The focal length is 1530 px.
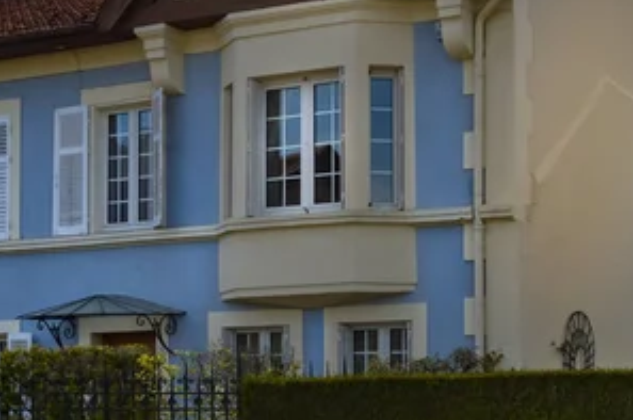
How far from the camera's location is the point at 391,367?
16049mm

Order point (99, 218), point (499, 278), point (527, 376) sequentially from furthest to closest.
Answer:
point (99, 218) → point (499, 278) → point (527, 376)

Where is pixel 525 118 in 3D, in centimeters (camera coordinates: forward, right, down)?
(1646, 226, -99)

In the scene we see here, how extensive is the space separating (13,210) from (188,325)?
3.23 meters

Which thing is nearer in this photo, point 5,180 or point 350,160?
point 350,160

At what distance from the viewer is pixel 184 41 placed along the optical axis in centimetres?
1843

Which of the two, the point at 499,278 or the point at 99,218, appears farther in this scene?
the point at 99,218

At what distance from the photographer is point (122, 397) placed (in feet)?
44.5

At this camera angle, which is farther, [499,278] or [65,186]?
[65,186]

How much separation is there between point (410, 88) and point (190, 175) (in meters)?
3.07

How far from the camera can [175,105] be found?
1853 centimetres

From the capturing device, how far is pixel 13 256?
65.0 feet

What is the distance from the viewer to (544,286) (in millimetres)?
16825

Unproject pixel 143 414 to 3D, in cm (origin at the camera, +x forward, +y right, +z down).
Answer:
(1355, -152, 180)

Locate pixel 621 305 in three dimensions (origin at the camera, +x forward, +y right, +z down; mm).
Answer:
(18426, 3682, 1158)

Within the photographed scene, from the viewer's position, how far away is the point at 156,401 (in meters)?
13.5

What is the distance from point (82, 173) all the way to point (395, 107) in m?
4.56

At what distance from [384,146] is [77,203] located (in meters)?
4.51

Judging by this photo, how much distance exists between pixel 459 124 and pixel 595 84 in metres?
2.49

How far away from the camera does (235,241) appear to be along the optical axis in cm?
1740

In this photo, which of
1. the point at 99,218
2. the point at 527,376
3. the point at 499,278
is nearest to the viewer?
the point at 527,376

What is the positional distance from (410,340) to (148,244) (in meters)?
3.70

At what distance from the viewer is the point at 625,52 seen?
1901cm
